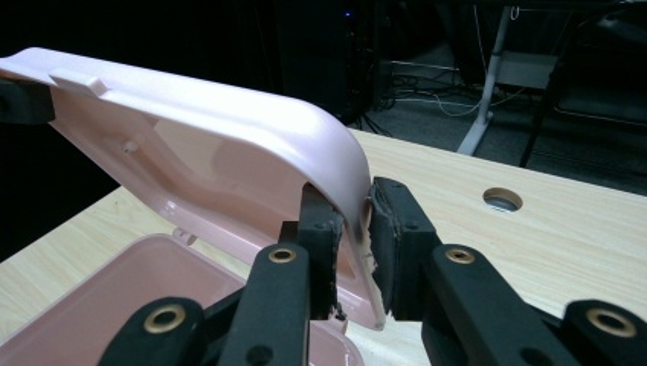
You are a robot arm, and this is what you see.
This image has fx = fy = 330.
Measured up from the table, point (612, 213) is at 0.0 centimetres.
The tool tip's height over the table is 24.2 centimetres.
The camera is 31.8 centimetres above the table.
